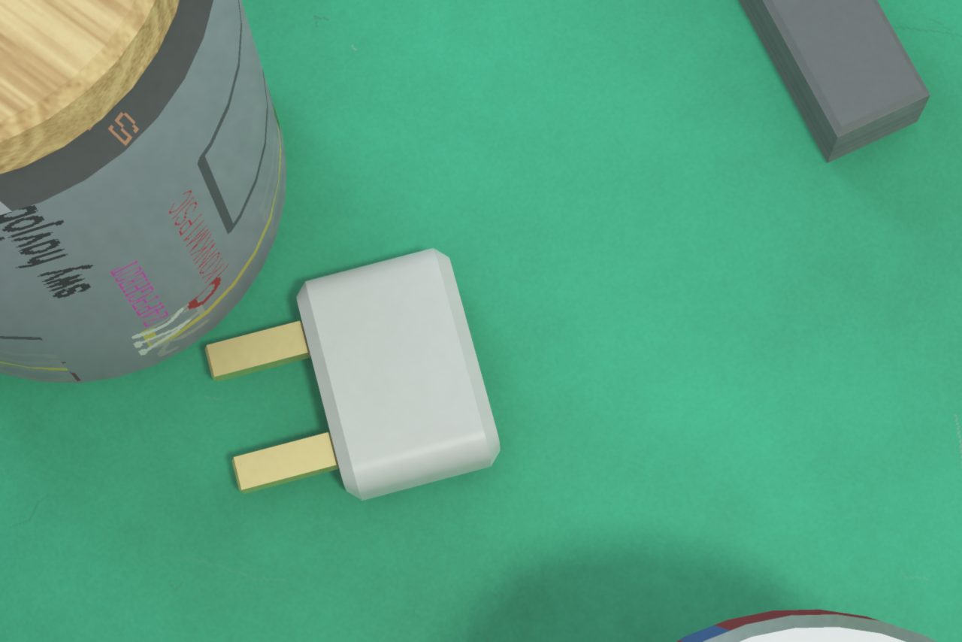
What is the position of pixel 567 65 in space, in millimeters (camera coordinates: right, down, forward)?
(17, -50, 434)

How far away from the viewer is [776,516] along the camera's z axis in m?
0.410

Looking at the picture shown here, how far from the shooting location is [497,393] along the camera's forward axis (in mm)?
417

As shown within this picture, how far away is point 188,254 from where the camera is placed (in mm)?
374

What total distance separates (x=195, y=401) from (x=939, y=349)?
14.1 cm

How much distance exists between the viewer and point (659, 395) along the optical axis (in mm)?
416

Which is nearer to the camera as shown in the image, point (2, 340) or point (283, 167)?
point (2, 340)

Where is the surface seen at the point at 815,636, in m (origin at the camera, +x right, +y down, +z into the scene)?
(0.045, 0.043, 0.299)

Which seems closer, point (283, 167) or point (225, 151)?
point (225, 151)

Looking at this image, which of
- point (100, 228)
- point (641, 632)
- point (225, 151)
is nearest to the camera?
point (100, 228)

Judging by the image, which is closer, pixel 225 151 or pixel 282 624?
pixel 225 151

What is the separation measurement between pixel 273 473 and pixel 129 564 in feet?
0.108

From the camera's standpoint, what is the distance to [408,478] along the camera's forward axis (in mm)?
400

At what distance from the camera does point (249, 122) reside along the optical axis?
0.372 metres

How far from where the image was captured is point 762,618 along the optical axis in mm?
319

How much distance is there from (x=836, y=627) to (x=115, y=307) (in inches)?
5.52

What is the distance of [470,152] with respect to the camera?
43.0 cm

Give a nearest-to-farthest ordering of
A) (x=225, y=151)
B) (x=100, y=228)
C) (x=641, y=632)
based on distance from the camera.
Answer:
(x=100, y=228)
(x=225, y=151)
(x=641, y=632)

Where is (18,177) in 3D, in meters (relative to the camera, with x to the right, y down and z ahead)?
(-0.066, -0.021, 0.316)

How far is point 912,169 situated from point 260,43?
130 millimetres

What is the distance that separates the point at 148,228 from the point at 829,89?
0.137 meters

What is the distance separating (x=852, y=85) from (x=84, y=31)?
0.166 metres

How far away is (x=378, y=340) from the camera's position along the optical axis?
1.324 feet
